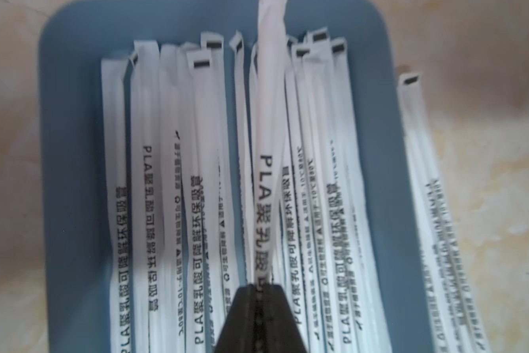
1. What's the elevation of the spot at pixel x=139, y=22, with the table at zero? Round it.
2 centimetres
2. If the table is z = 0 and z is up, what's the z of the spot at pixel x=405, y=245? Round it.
2 centimetres
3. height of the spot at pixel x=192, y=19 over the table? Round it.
2 centimetres
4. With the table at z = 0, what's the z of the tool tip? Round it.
7 centimetres
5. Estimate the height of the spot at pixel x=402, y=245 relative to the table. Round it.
2 centimetres
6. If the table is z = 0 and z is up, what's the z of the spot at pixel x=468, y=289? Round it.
0 centimetres
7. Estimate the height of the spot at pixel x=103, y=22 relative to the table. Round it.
2 centimetres
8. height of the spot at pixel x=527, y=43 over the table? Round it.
0 centimetres
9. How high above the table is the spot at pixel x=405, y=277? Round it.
2 centimetres
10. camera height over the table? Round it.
17 centimetres
